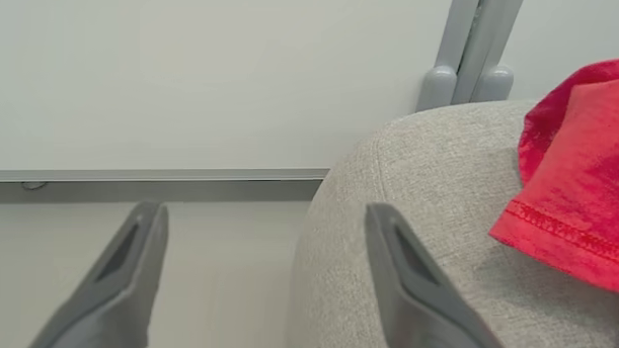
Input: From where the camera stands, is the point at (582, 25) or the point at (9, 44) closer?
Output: Between the point at (582, 25) and the point at (9, 44), the one that comes first in depth is the point at (9, 44).
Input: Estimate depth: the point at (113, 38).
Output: The point at (113, 38) lies at roughly 53.1 cm from the camera.
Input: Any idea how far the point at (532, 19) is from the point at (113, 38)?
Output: Between the point at (532, 19) and the point at (113, 38), the distance is 47.1 cm.
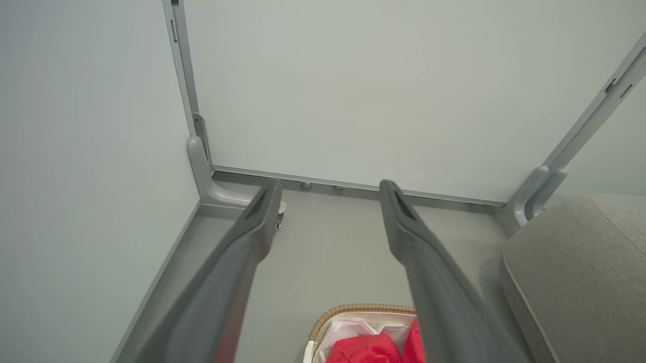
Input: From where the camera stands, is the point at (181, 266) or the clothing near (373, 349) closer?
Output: Between the point at (181, 266) and the clothing near (373, 349), the one that comes first in depth is the clothing near (373, 349).
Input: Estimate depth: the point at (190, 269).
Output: The point at (190, 269) lies at roughly 54.5 cm from the camera.
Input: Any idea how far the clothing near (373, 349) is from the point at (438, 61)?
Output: Between the clothing near (373, 349) and the point at (438, 61), the distance is 55.3 cm.
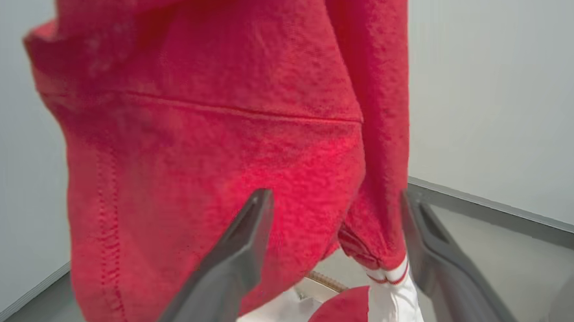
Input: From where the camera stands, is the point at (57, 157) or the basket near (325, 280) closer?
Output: Between the point at (57, 157) and the basket near (325, 280), the one that comes first in depth is the basket near (325, 280).
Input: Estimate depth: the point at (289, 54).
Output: The point at (289, 54) lies at roughly 12.3 cm from the camera.
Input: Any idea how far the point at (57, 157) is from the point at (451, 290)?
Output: Between the point at (57, 157) and the point at (451, 290), the distance is 60.1 cm.
